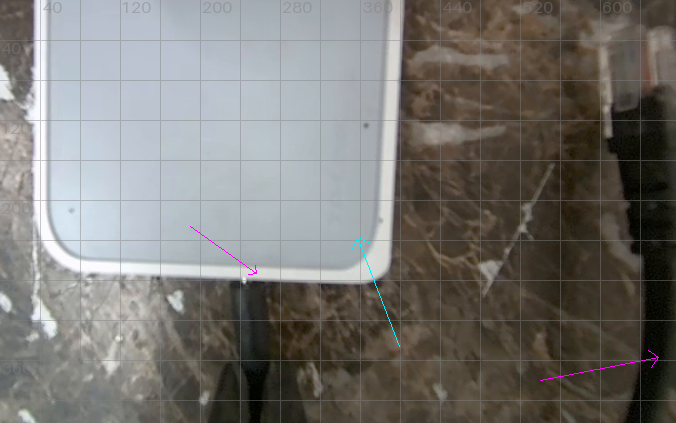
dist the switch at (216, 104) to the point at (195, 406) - 7.5 cm
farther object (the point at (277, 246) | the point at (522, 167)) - the point at (522, 167)
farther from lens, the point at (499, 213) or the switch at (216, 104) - the point at (499, 213)
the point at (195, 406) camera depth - 10.7 cm
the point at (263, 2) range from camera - 7.1 cm
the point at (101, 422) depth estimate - 10.3 cm
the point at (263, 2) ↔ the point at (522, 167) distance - 7.4 cm
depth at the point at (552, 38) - 10.6 cm
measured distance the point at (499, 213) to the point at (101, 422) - 11.2 cm
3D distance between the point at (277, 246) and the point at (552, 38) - 8.2 cm
